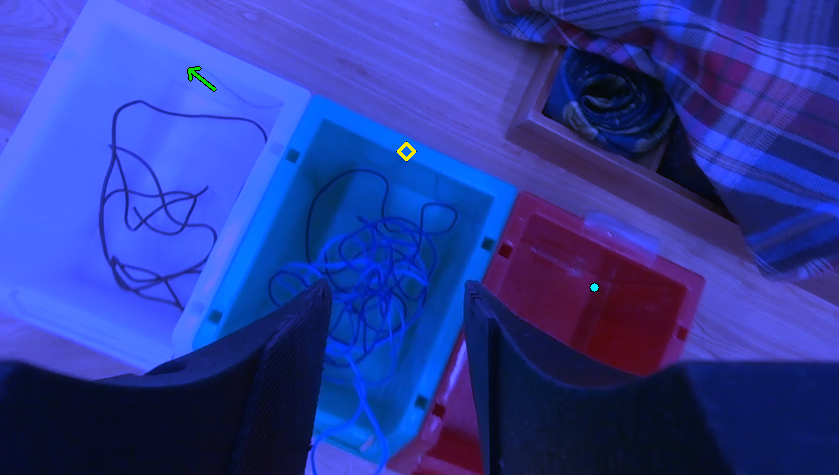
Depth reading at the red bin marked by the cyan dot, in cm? approx. 31.1 cm
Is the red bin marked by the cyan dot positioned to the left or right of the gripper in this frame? right
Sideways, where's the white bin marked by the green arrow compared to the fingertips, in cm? left 12.3 cm
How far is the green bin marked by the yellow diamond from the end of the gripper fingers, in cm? approx. 9.9 cm
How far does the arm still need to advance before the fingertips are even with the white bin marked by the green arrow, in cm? approx. 14.4 cm
